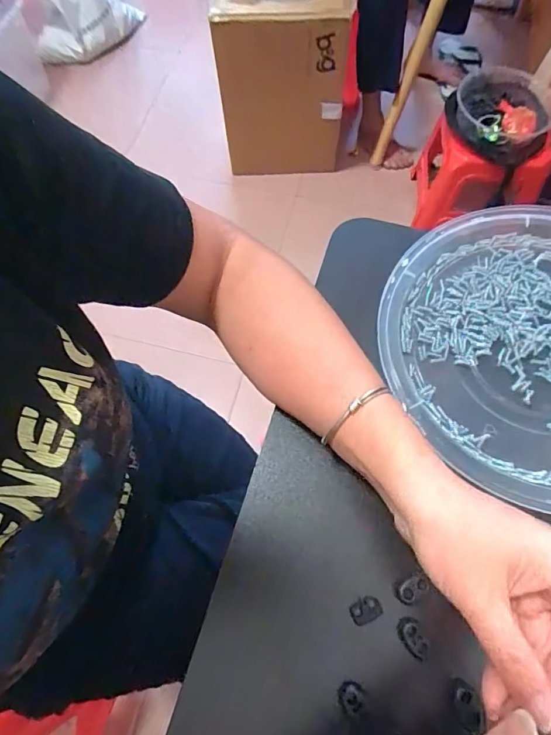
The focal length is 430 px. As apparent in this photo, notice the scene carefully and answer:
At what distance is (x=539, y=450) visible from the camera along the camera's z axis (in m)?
0.296

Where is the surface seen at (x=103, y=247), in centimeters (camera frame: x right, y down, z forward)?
(-11.1, -7.7, 27.7)

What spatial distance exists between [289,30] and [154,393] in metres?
1.179

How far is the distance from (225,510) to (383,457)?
0.852ft

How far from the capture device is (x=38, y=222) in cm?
26.1

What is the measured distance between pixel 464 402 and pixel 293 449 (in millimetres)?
137

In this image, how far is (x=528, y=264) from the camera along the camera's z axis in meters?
0.351

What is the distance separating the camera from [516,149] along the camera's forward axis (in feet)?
3.491

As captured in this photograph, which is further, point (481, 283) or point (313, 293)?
point (481, 283)

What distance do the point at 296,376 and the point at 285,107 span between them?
1.381 metres

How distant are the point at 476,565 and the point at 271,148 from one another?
157.9 centimetres

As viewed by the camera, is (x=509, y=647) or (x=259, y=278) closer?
(x=509, y=647)

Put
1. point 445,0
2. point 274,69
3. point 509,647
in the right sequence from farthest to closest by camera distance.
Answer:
1. point 445,0
2. point 274,69
3. point 509,647

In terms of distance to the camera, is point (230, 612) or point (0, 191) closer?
point (0, 191)

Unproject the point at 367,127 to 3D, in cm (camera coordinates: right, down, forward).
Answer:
(30.5, -79.8, 143.4)

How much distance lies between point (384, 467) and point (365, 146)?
1515 mm

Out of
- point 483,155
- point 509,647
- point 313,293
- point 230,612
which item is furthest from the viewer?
point 483,155

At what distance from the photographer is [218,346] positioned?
119.0 cm

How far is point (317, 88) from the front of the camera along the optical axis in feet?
4.192

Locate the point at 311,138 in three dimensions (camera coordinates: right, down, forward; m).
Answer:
(0.121, -0.769, 1.449)

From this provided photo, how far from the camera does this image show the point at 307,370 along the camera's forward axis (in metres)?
0.276

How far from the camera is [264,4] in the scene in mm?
1231

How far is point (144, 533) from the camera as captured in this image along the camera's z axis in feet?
1.455
